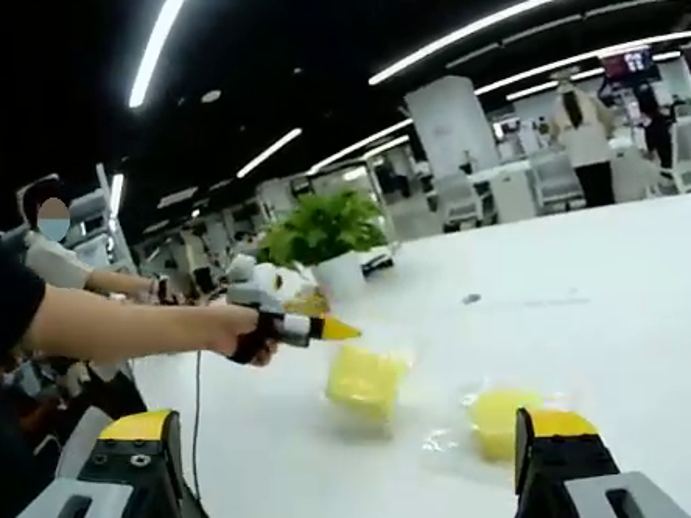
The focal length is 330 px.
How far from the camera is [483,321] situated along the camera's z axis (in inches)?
20.99

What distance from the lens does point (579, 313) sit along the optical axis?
41.2 centimetres

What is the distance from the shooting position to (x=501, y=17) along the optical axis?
106.34 inches

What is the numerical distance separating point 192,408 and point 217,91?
11.142 ft

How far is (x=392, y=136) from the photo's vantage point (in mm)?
5399

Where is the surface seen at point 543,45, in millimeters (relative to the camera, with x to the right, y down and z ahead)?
(3420, -3746, 4050)

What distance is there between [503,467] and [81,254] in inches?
108.41

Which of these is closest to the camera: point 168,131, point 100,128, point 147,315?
point 147,315

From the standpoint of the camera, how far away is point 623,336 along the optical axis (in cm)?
31.0

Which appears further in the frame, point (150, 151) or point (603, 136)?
point (150, 151)

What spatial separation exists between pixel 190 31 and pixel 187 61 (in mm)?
413

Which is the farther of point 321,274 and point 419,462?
point 321,274

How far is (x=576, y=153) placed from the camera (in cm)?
207.3

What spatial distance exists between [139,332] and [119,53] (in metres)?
2.60

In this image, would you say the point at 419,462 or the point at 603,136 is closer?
the point at 419,462

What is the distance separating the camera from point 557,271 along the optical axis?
0.57 metres

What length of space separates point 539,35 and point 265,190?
5.22m

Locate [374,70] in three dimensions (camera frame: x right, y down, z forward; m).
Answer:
(0.371, -2.458, 3.786)

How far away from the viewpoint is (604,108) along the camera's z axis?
179.7cm

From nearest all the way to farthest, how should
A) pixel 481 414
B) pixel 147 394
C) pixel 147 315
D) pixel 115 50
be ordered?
pixel 481 414
pixel 147 315
pixel 147 394
pixel 115 50

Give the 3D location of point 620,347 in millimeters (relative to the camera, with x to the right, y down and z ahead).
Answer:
(347, 108, 297)

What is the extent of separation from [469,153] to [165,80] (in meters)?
4.55

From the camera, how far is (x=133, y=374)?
3.364 ft
